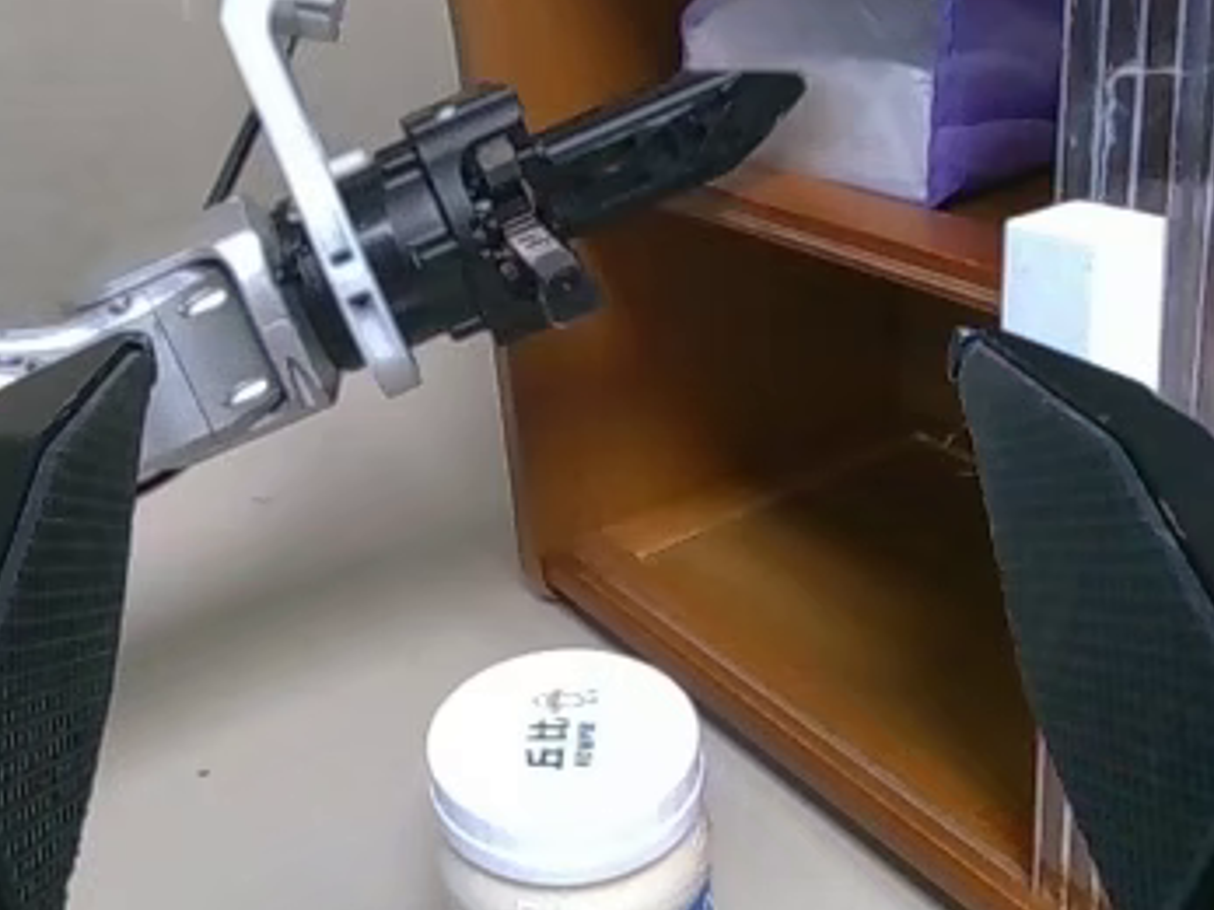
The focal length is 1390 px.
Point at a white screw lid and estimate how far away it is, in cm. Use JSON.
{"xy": [568, 754], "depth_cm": 25.8}
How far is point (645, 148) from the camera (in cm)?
32.1
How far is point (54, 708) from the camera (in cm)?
8.2
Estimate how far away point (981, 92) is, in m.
0.307
